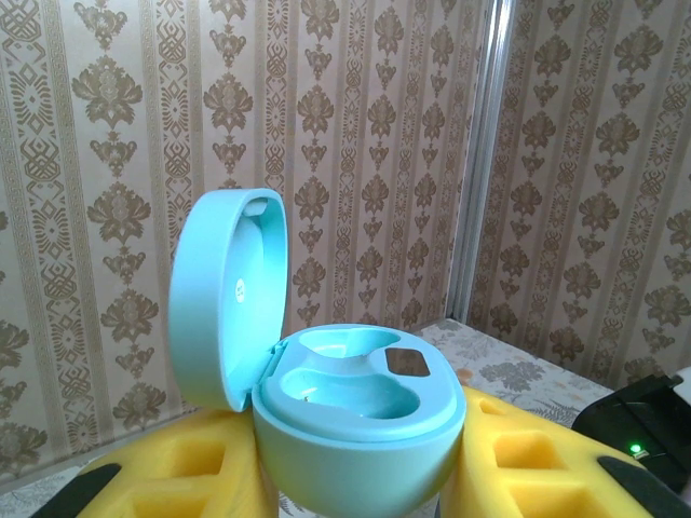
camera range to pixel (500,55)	33 inches.
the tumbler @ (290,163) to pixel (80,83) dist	Not visible.
